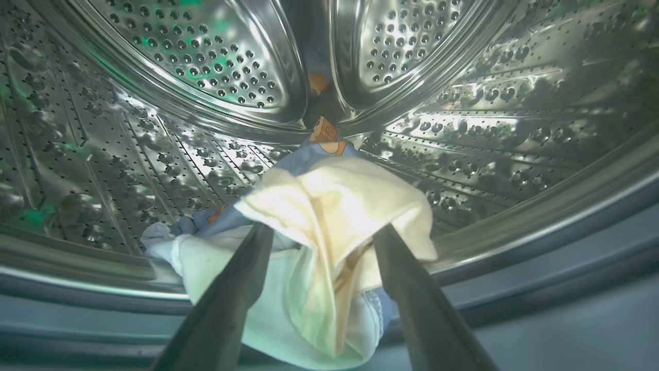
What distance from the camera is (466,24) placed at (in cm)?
26.9

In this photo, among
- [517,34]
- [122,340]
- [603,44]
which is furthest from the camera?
[517,34]

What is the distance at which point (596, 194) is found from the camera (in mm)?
98

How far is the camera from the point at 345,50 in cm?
29.0

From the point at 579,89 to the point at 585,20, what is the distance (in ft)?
0.182

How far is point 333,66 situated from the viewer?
303 millimetres

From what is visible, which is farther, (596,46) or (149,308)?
(596,46)

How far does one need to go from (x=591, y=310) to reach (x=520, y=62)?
24.2 cm

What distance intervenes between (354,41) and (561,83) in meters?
0.201

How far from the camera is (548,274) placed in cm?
10.0

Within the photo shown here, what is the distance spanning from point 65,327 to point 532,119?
0.340 meters

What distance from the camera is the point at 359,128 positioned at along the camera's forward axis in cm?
35.9

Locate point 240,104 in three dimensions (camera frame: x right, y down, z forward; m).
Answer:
(-0.121, -0.103, 0.347)

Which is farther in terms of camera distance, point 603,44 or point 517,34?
point 517,34

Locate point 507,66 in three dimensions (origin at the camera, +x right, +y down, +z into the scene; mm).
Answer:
(180, -114, 249)

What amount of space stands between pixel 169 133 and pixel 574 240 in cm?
36.0

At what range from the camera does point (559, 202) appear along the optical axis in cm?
10.9

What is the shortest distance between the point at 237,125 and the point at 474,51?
0.305m

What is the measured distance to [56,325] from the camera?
3.73 inches

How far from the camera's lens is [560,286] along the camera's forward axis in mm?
95

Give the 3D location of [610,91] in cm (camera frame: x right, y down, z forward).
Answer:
(20.8, -6.5, 17.6)

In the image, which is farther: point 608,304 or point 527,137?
point 527,137

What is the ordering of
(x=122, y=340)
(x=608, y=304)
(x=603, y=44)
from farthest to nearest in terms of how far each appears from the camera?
(x=603, y=44) > (x=122, y=340) > (x=608, y=304)
